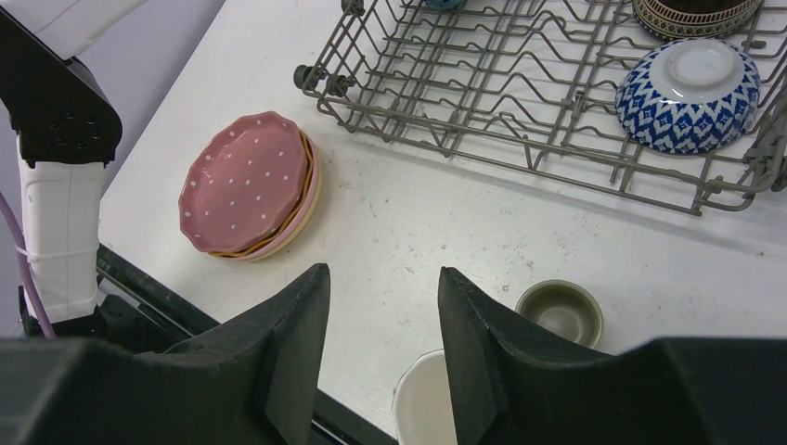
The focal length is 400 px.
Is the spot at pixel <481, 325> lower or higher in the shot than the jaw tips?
lower
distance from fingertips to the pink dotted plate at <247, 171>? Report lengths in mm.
approx. 423 millimetres
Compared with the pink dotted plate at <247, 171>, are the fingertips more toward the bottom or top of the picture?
bottom
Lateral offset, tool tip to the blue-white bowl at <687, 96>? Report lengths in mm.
right: 261 millimetres
